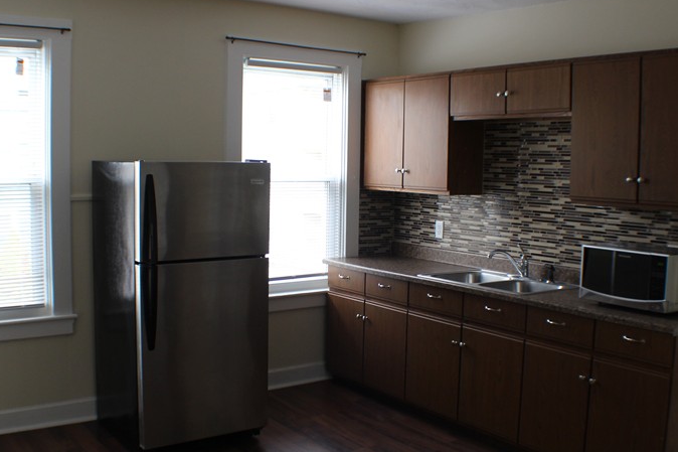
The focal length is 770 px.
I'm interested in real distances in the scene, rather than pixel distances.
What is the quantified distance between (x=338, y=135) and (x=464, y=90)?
106 cm

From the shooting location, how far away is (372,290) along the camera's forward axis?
4.75 metres

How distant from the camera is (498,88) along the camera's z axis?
14.0 ft

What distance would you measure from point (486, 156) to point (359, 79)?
1058mm

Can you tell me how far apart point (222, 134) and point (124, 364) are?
1.54 meters

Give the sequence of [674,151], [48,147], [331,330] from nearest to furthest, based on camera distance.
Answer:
[674,151] < [48,147] < [331,330]

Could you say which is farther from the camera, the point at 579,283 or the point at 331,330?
the point at 331,330

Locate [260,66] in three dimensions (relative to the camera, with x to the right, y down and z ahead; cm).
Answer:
(-49, -99, 484)

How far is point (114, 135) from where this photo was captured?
4348 mm

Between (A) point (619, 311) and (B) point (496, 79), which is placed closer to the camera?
(A) point (619, 311)

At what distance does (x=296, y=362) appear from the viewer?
5.14 meters

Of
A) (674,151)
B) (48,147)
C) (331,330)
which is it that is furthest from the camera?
(331,330)

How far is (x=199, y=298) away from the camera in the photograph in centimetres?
388

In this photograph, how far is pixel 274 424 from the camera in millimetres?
4380

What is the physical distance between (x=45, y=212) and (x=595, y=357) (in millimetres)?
2932

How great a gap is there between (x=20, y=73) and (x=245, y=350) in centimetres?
187

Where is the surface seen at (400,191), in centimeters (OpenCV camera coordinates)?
(42, -23, 519)

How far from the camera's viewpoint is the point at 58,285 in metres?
4.22

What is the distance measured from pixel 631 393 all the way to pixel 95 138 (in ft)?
10.0

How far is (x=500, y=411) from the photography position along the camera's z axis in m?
3.93

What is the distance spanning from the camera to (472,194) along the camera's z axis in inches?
188

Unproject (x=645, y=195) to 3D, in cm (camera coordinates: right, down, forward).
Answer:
(143, -14, 359)

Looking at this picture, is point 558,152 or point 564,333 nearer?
point 564,333
